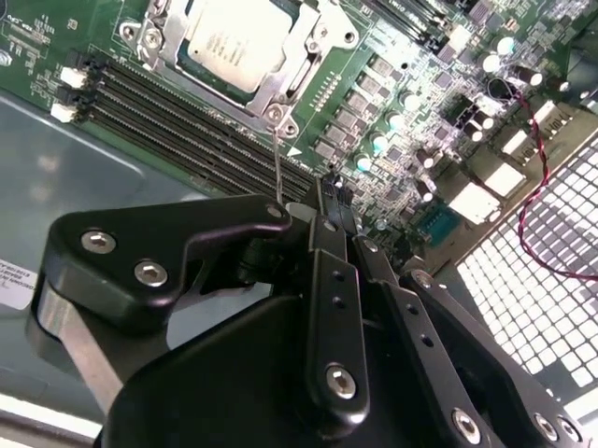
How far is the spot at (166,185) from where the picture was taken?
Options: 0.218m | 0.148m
0.218m
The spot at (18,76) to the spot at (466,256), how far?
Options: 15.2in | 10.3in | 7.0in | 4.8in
10.3in
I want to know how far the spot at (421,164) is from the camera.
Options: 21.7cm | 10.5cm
21.7cm
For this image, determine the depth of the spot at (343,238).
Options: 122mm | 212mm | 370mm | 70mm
122mm
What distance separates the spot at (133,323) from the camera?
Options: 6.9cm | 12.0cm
6.9cm
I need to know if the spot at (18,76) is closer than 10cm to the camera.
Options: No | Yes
No
